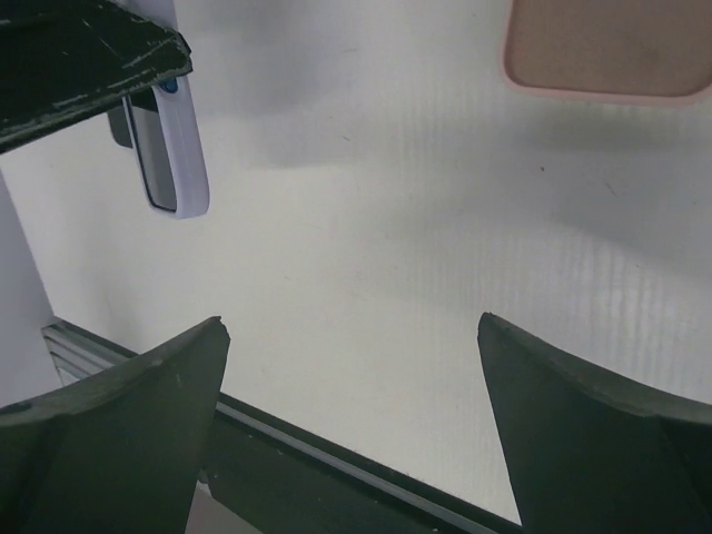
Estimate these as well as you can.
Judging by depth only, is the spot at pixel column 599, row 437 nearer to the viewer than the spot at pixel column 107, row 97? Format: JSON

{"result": true}

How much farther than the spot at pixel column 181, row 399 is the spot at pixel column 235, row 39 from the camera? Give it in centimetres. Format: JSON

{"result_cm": 14.7}

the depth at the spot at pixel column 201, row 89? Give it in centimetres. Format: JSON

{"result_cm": 28.9}

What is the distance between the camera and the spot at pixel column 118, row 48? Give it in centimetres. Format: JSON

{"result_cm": 12.7}

